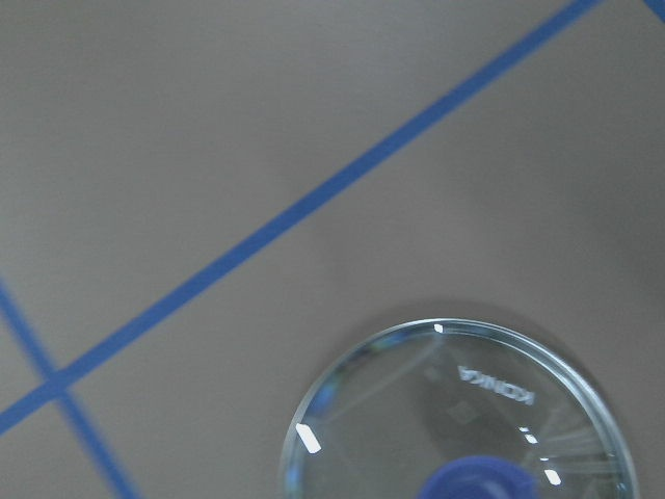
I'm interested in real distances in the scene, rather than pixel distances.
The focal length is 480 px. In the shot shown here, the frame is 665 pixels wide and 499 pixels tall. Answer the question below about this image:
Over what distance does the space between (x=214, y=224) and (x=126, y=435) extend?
14.9cm

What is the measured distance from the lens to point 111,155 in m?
0.341

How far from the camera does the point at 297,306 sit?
0.320 meters

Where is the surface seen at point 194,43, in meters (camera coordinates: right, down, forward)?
(-0.100, -0.152, 0.351)

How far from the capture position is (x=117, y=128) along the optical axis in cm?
34.3

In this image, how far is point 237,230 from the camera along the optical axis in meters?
0.329

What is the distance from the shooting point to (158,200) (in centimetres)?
33.4

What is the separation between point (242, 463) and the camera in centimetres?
30.9

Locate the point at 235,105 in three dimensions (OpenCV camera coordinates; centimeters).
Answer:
(-6.9, -10.4, 34.3)

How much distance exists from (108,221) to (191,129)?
8.6cm

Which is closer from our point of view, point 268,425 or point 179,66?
point 268,425

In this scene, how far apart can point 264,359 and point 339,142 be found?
15.6cm

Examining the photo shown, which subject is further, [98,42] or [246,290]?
[98,42]

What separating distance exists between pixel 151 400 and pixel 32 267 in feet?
0.407

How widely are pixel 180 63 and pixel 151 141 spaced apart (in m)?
0.061

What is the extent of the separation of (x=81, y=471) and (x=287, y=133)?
261mm

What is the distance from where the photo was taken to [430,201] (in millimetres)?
327

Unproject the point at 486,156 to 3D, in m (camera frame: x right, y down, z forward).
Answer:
(0.105, -0.065, 0.329)

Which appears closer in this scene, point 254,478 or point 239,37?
point 254,478

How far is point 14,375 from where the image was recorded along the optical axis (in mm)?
320

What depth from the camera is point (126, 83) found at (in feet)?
1.141
